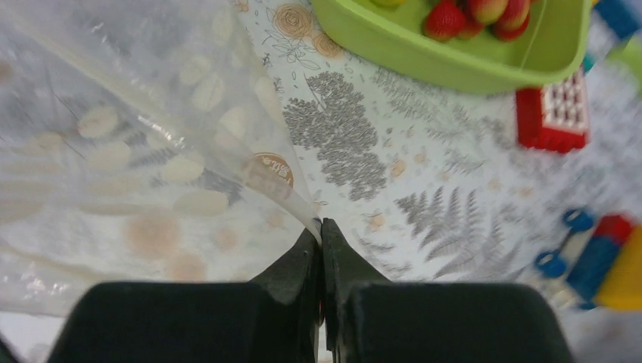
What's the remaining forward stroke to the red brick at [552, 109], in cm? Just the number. 20.0
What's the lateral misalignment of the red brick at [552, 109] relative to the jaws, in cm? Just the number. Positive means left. -24.1
